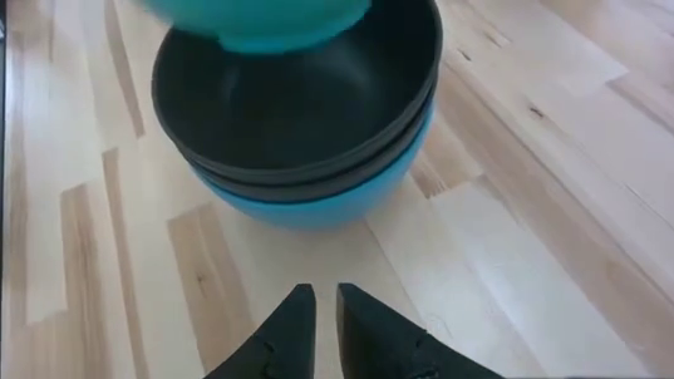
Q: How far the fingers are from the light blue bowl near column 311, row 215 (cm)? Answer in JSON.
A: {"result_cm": 10}
